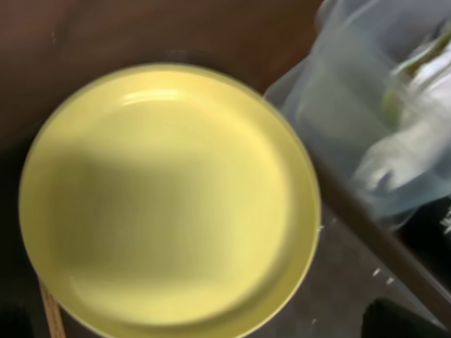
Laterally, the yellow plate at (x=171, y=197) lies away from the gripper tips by 0.5 inches left.
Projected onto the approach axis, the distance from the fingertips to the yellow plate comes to 5.4 inches.
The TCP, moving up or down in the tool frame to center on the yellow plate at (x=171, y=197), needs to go 1.3 inches down.
